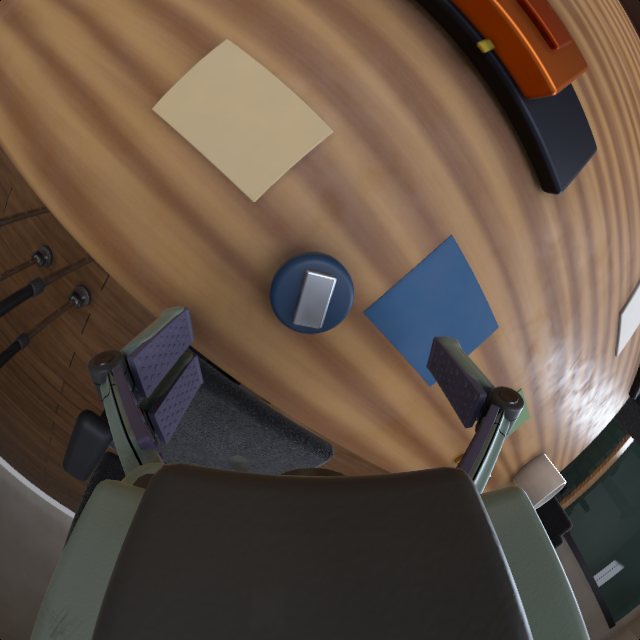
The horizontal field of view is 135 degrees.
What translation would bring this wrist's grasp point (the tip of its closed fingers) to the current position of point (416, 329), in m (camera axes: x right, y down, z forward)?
(0.073, -0.008, 0.056)

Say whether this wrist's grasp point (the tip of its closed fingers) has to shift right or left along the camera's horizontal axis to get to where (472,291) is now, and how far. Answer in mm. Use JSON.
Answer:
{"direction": "right", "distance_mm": 116}

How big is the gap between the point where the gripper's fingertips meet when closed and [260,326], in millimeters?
55

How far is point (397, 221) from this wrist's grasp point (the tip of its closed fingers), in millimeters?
92

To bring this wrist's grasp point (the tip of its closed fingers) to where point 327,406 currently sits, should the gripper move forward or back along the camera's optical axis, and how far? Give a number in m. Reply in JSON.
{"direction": "forward", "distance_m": 0.080}

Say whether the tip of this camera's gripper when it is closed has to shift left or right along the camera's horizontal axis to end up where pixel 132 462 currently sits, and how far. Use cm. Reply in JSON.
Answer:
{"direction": "left", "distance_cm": 3.9}

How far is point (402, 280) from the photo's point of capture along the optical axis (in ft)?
0.555

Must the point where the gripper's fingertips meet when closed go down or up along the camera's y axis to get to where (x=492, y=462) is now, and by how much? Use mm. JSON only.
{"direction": "down", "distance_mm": 28}

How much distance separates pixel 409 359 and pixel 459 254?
86mm

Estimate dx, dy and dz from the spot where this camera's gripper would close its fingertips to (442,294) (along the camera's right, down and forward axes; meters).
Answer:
(0.089, -0.033, 0.046)

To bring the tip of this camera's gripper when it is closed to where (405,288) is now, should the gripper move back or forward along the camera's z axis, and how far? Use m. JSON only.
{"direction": "forward", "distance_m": 0.040}

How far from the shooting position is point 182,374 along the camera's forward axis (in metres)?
0.115

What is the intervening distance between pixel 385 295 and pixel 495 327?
0.366ft

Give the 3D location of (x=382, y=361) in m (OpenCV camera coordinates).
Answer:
(0.047, 0.031, 0.198)

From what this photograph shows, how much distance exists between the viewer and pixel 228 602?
1.0cm

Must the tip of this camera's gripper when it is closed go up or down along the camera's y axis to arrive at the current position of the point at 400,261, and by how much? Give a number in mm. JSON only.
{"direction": "up", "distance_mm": 52}

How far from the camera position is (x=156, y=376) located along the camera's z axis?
0.092 meters

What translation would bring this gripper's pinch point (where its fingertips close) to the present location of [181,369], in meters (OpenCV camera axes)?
(-0.063, 0.009, -0.015)

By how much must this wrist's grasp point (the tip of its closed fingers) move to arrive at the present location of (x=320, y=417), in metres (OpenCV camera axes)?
(0.004, 0.066, 0.085)

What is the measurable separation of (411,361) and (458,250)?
0.090 m
